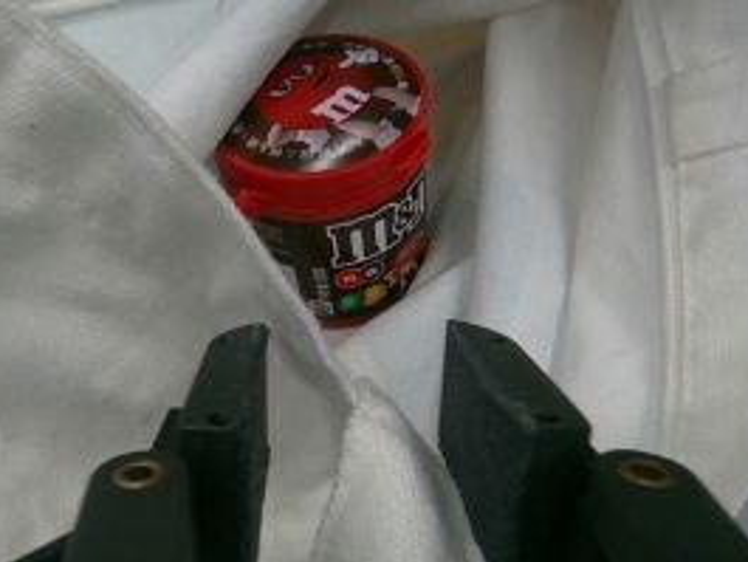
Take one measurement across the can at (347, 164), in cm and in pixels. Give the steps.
Real size ≈ 7.8 cm
Edges: (278, 66), (420, 266)
Size in pixels = sqrt((420 - 278)^2 + (266 - 66)^2) = 245 px
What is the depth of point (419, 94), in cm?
17.1
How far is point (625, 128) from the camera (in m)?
0.19
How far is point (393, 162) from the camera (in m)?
0.17
